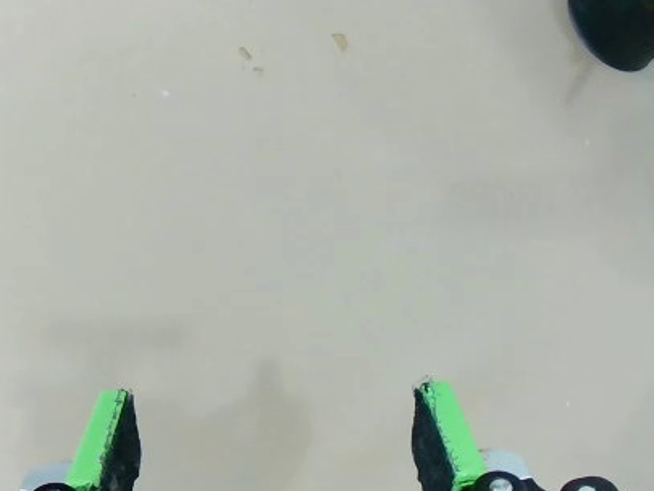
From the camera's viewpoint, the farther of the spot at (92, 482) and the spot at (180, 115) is the spot at (180, 115).
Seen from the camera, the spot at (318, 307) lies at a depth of 33 cm.
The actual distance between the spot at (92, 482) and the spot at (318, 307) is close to 23 cm.
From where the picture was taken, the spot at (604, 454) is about 34 cm away.
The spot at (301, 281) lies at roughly 33 cm from the camera.
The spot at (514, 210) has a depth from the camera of 35 cm.
